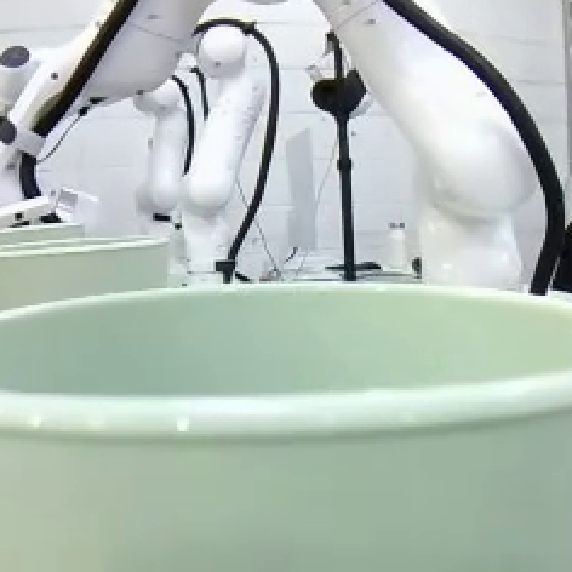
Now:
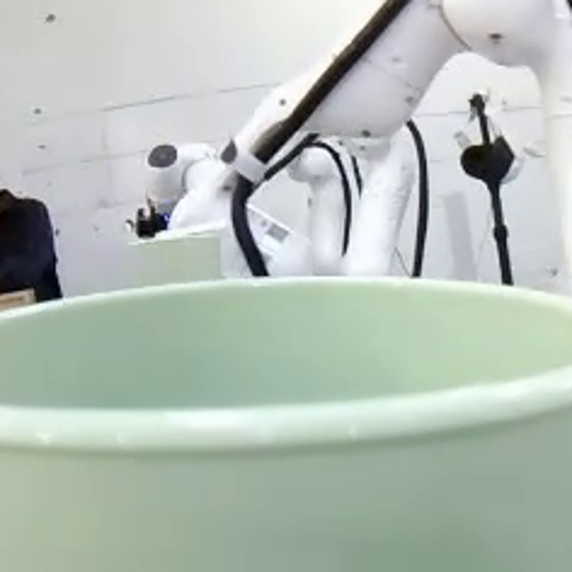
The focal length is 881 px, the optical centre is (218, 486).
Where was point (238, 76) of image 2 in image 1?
[93, 12]
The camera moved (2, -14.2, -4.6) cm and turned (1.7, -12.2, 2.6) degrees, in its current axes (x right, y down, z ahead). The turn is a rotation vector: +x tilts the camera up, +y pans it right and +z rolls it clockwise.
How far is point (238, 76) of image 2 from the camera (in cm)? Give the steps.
In image 1: (93, 12)
Lens distortion: too large to triangulate
Estimated depth ≈ 347.0 cm
